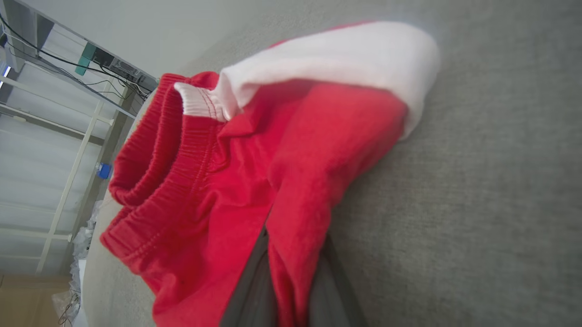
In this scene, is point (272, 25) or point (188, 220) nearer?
point (188, 220)

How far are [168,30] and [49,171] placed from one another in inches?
81.64

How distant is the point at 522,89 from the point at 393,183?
0.155 ft

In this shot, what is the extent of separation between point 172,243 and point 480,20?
0.548ft

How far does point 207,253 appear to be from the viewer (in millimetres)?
118

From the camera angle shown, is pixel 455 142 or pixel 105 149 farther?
pixel 105 149

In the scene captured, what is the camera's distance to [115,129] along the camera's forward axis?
193.5 cm

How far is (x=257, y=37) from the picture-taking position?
220 millimetres

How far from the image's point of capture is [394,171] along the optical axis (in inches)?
3.22

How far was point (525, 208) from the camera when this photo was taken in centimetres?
5.6

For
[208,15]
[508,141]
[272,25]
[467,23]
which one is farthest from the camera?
[208,15]

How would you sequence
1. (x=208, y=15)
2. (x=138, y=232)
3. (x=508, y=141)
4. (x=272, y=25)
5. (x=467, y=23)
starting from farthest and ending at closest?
(x=208, y=15) → (x=272, y=25) → (x=138, y=232) → (x=467, y=23) → (x=508, y=141)

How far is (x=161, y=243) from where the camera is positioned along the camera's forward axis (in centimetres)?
11.3

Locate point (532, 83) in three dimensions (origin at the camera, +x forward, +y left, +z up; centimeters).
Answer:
(6.4, -7.3, 2.9)

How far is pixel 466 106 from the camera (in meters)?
0.074

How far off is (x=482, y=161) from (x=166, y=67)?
0.997m

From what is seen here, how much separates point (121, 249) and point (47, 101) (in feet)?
8.396

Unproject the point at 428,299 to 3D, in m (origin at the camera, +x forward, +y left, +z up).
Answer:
(0.063, -0.040, -0.035)

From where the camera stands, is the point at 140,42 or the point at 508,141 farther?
the point at 140,42

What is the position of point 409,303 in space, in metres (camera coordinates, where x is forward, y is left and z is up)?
(0.066, -0.035, -0.037)

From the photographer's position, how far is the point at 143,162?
12.7 centimetres

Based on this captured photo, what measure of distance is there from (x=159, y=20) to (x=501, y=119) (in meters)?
0.843

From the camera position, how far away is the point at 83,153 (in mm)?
1913
